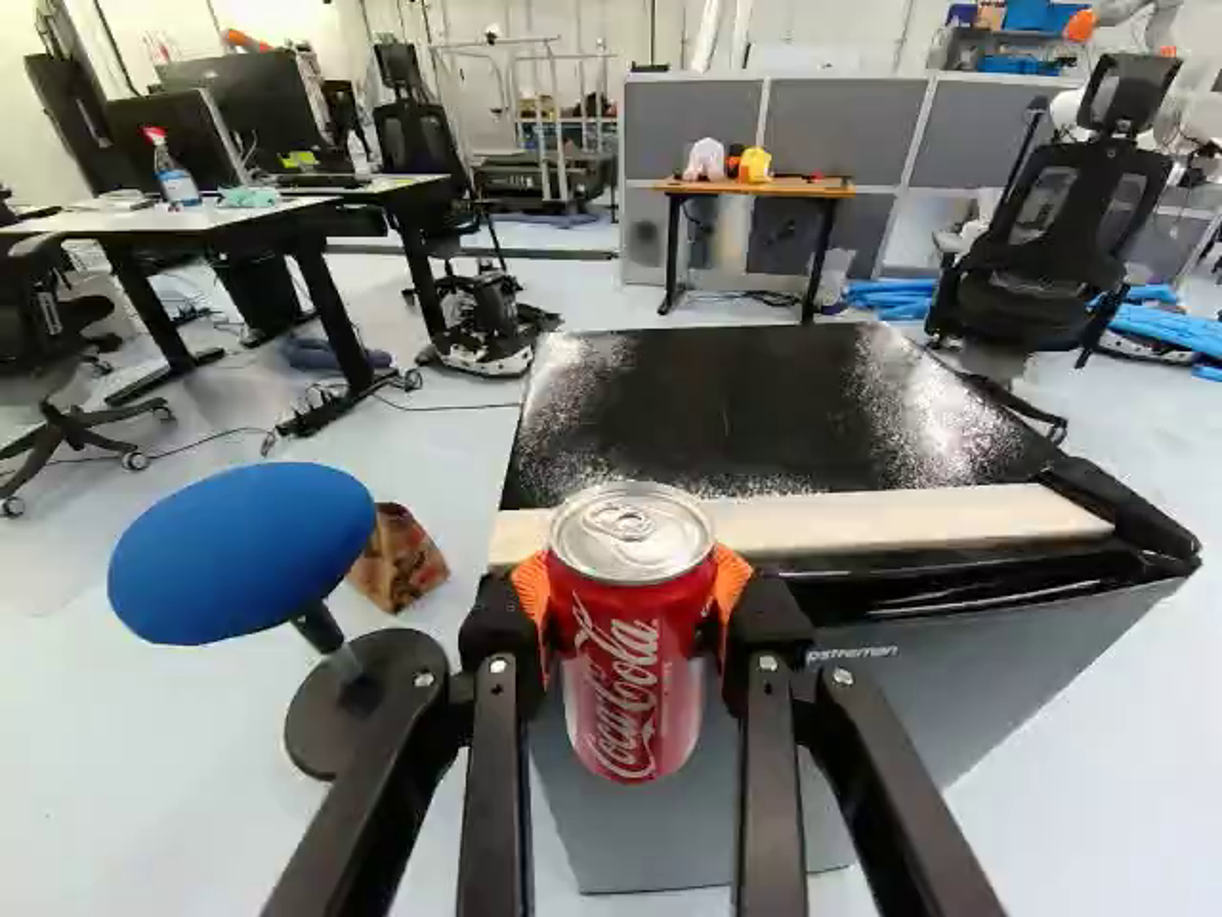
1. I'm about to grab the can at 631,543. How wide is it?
1.9 in, roughly.
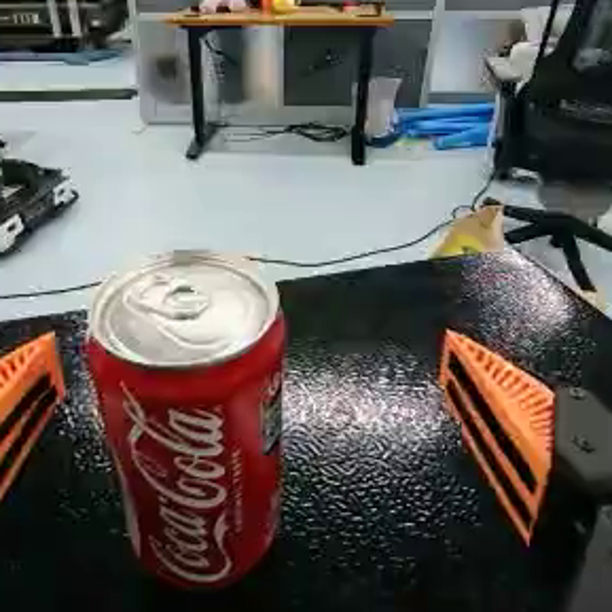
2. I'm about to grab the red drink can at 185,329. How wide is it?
2.0 in, roughly.
